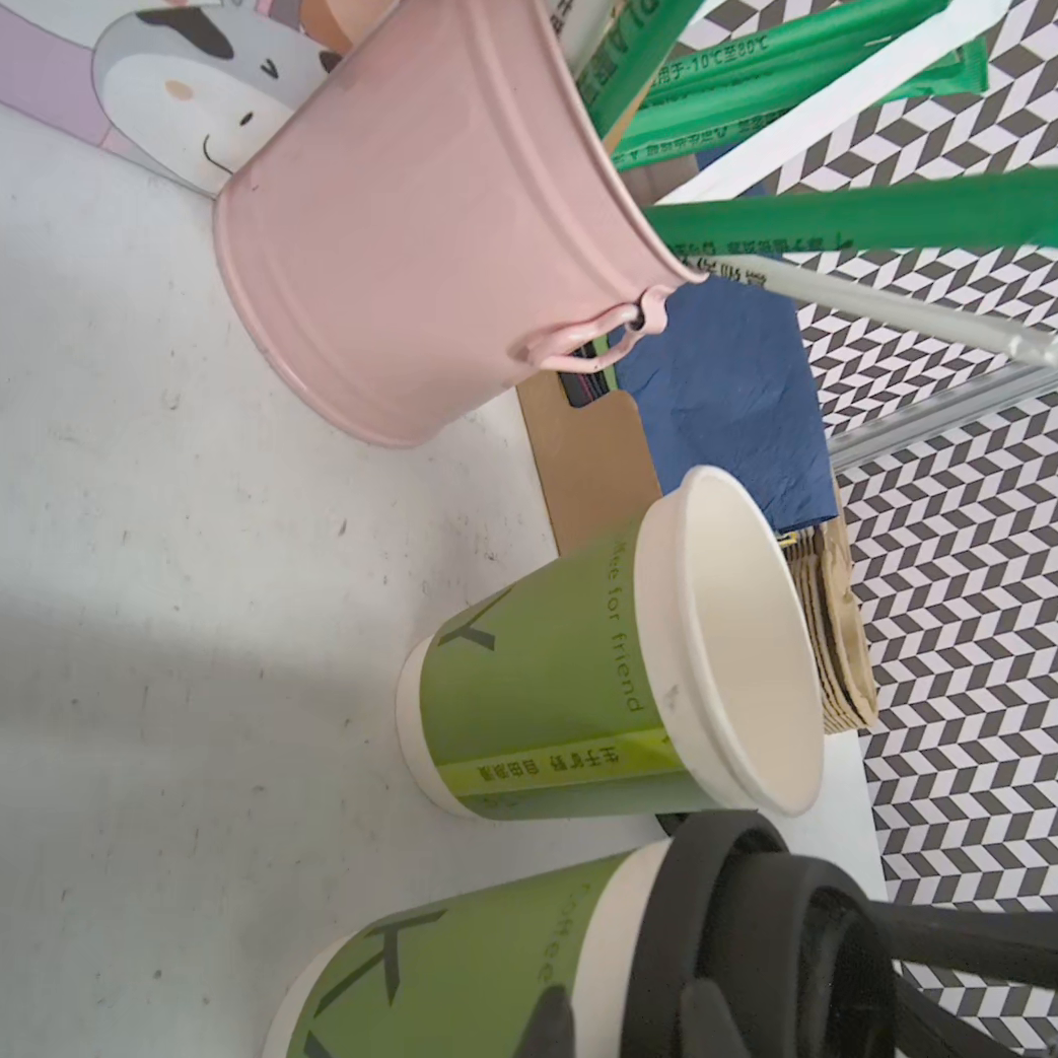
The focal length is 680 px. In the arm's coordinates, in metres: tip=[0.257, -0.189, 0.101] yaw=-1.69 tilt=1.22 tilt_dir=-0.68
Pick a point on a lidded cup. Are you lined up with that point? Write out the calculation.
Lidded cup: pixel (403, 1018)
Going straight down, the gripper lands at: (202, 995)
Gap right in the image ≈ 0.021 m
Gap up in the image ≈ -0.005 m
Image right, in the arm's axes = (cos(yaw), sin(yaw)) = (cos(-1.69), sin(-1.69)) = (-0.119, -0.993)
Image up, in the arm's axes = (-sin(yaw), cos(yaw)) = (0.993, -0.119)
Move = gap right × image right + gap up × image up = 0.021 × (-0.119, -0.993) + (-0.005) × (0.993, -0.119) = (-0.007, -0.020) m
New position = tip + move = (0.257, -0.189) + (-0.007, -0.020) = (0.250, -0.209) m
Distance to move = √((-0.007)² + (-0.020)²) = 0.021 m
Lined up (within 0.02 m)? 0.021 ≥ 0.02, so no
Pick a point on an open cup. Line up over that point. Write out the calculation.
Open cup: pixel (550, 682)
Going straight down, the gripper lands at: (202, 995)
Gap right in the image ≈ 0.047 m
Gap up in the image ≈ 0.070 m
Image right, in the arm's axes = (cos(yaw), sin(yaw)) = (cos(-1.69), sin(-1.69)) = (-0.119, -0.993)
Image up, in the arm's axes = (-sin(yaw), cos(yaw)) = (0.993, -0.119)
Move = gap right × image right + gap up × image up = 0.047 × (-0.119, -0.993) + 0.070 × (0.993, -0.119) = (0.064, -0.055) m
New position = tip + move = (0.257, -0.189) + (0.064, -0.055) = (0.321, -0.244) m
Distance to move = √(0.064² + (-0.055)²) = 0.084 m
Lined up before the move (within 0.02 m)? 0.084 ≥ 0.02, so no
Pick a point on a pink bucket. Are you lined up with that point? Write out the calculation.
Pink bucket: pixel (435, 240)
Going straight down, the gripper lands at: (202, 995)
Gap right in the image ≈ -0.014 m (as if seen from straight overhead; perspective puts the point's pixel right of the landing spot)
Gap up in the image ≈ 0.166 m
Image right, in the arm's axes = (cos(yaw), sin(yaw)) = (cos(-1.69), sin(-1.69)) = (-0.119, -0.993)
Image up, in the arm's axes = (-sin(yaw), cos(yaw)) = (0.993, -0.119)
Move = gap right × image right + gap up × image up = -0.014 × (-0.119, -0.993) + 0.166 × (0.993, -0.119) = (0.167, -0.006) m
New position = tip + move = (0.257, -0.189) + (0.167, -0.006) = (0.424, -0.195) m
Distance to move = √(0.167² + (-0.006)²) = 0.167 m
Lined up (within 0.02 m)? 0.167 ≥ 0.02, so no
